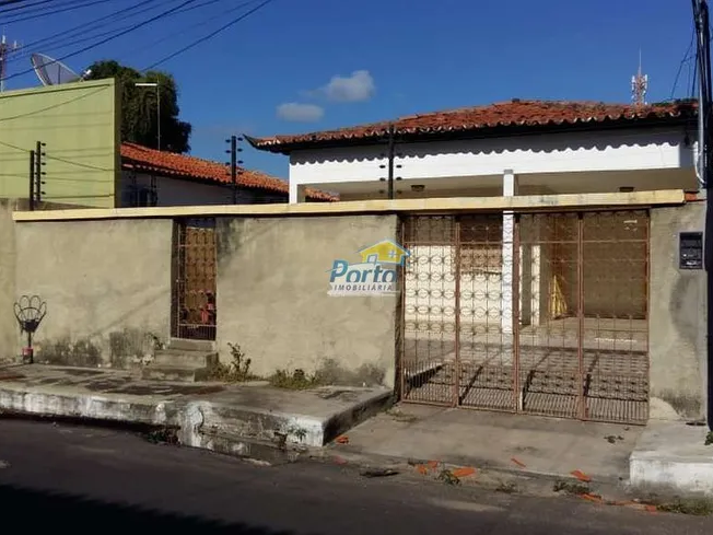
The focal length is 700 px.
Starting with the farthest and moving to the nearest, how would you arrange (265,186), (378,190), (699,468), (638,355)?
(265,186), (378,190), (638,355), (699,468)

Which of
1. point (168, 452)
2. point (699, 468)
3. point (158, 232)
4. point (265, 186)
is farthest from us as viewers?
point (265, 186)

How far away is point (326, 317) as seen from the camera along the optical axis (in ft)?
27.0

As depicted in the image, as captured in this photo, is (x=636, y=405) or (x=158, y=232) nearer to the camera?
(x=636, y=405)

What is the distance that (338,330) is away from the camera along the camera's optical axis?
815 centimetres

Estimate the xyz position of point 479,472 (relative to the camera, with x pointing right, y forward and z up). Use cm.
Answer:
(100, 568, -166)

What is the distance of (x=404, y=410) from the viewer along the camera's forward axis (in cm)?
764

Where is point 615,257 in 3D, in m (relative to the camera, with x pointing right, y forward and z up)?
(2.66, 7.17, 0.10)

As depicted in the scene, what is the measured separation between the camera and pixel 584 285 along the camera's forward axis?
282 inches

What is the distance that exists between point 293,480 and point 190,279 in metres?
4.59

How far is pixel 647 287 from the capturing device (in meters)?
6.70

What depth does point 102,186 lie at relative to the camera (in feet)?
39.9

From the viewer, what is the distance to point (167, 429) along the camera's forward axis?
7.32m

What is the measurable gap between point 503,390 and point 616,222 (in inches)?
90.4

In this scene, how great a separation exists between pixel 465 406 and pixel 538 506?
2641mm

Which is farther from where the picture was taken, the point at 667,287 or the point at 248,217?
the point at 248,217

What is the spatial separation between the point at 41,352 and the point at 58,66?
20.2 feet

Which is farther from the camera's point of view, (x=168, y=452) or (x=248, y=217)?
(x=248, y=217)

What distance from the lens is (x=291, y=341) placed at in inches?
333

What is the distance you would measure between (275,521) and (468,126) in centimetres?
911

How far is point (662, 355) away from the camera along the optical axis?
21.8 feet

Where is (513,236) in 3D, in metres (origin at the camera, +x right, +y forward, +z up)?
(1.64, 7.31, 0.32)

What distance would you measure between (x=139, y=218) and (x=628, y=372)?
6.58m
